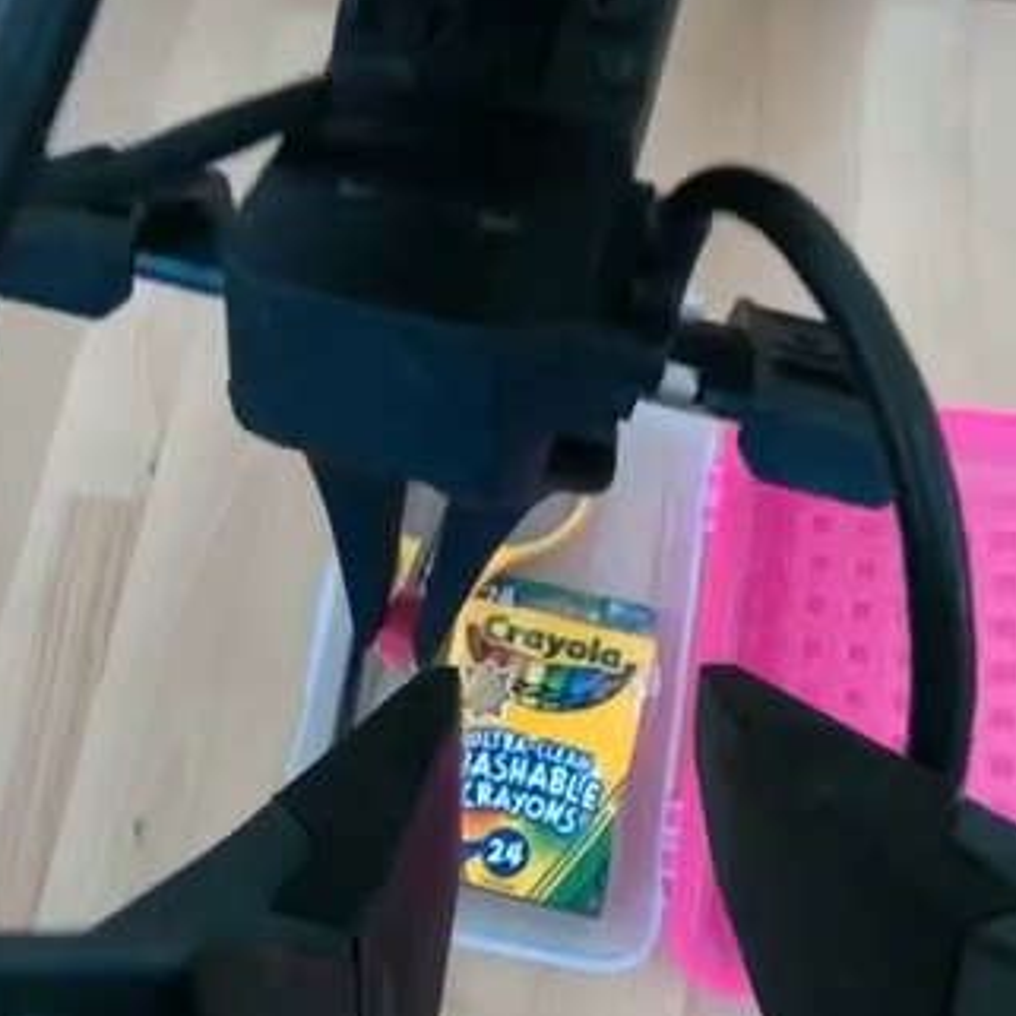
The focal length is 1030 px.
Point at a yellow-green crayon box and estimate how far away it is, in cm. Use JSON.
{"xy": [558, 644], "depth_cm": 36.7}
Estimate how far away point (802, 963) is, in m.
0.079
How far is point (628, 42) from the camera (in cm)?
16.0
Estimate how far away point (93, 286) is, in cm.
18.7
